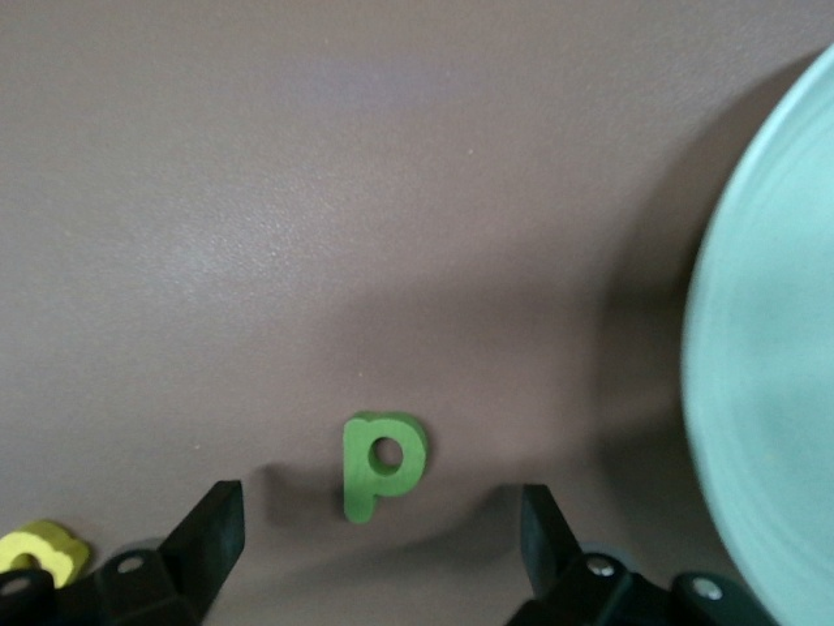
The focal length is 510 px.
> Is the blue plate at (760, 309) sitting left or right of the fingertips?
I'd say right.
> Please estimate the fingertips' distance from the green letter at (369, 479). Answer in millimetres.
It measures 16mm.
